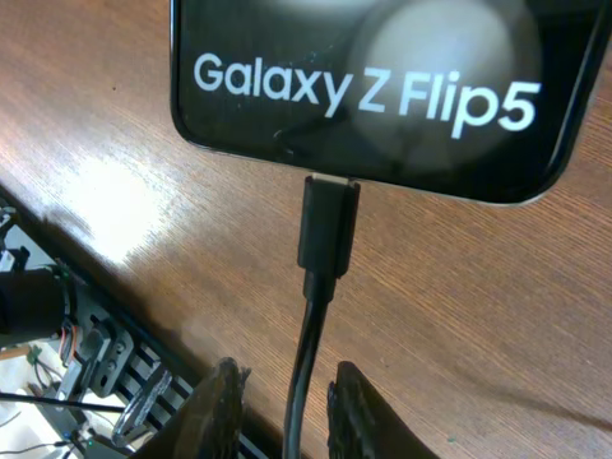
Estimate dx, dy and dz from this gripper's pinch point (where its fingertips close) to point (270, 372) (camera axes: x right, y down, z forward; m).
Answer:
(-0.024, 0.078, 0.230)

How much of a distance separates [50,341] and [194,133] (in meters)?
0.372

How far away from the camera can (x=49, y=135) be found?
0.418 meters

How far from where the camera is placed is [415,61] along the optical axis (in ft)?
0.204

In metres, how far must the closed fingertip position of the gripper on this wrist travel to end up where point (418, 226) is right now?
0.212

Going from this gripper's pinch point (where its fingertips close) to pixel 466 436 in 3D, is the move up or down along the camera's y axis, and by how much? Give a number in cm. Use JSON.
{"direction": "down", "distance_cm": 10.2}

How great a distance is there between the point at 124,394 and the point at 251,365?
123 millimetres

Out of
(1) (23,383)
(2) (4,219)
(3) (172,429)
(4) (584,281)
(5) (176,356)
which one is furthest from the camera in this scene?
(1) (23,383)

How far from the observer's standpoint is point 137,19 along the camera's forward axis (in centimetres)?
37.8

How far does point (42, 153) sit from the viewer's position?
421 millimetres

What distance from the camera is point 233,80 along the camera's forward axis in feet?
0.240

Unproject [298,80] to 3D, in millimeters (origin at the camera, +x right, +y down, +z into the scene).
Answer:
(-1, -25, 69)

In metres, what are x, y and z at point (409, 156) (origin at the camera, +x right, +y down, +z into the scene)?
(0.016, -0.012, 0.066)

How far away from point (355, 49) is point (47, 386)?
76.27 inches

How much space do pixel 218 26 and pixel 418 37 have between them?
0.112 ft

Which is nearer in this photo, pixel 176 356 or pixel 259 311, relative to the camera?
pixel 259 311

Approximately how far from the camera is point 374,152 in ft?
0.222

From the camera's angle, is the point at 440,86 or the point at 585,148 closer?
the point at 440,86

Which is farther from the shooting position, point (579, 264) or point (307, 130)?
point (579, 264)

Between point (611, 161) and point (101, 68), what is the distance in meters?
0.422

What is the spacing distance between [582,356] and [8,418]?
207.5cm

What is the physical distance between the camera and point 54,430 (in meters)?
1.512

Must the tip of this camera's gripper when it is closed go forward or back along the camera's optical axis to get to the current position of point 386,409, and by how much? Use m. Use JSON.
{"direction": "back", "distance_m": 0.025}

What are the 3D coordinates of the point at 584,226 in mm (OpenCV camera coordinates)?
(167, -2, 253)

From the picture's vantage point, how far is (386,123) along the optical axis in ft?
0.216

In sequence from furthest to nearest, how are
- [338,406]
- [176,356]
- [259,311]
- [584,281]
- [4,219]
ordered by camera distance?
[4,219] → [176,356] → [259,311] → [584,281] → [338,406]

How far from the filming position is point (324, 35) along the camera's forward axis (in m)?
0.066
